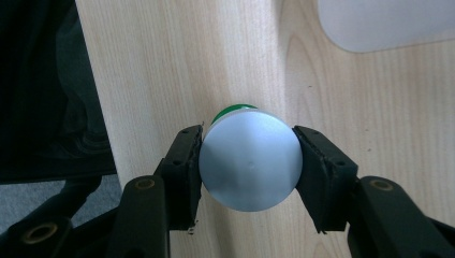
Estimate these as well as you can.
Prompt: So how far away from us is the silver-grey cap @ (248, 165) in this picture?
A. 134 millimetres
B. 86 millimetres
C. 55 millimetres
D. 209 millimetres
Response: B

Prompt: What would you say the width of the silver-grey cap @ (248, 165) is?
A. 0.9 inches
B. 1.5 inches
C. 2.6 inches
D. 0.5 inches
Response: B

